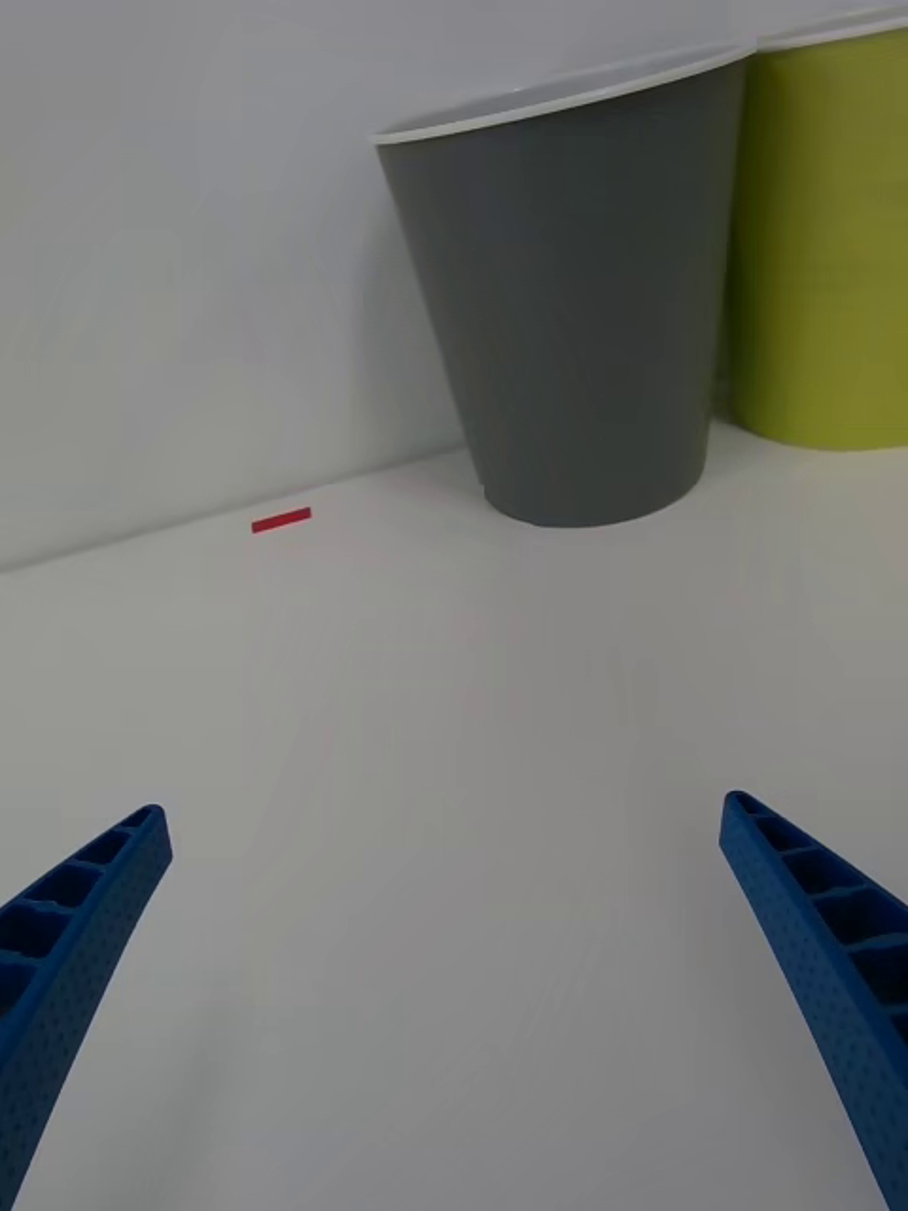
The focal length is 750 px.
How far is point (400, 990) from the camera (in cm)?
25.1
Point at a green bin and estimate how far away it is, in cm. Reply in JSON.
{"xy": [833, 246], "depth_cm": 41.6}
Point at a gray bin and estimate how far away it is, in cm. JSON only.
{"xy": [577, 320], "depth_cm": 38.8}
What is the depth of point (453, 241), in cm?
37.8
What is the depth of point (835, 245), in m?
0.415
